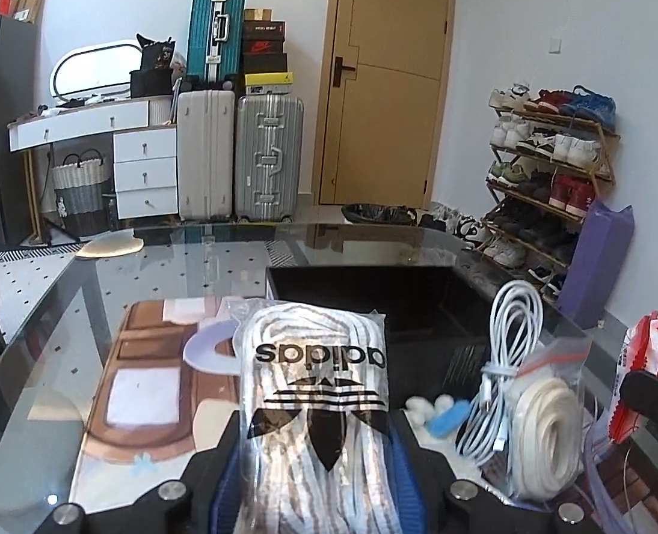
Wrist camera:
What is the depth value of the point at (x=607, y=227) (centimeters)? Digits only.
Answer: 115
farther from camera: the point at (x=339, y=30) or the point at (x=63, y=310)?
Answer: point at (x=339, y=30)
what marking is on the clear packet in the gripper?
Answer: adidas name and trefoil logo, upside down
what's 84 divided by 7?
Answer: 12
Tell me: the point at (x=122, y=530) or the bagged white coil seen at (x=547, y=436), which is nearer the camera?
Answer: point at (x=122, y=530)
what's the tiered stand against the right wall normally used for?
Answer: storing shoes
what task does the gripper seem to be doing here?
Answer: picking up or placing a clear packet
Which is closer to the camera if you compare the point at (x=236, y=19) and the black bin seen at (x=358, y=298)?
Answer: black bin seen at (x=358, y=298)
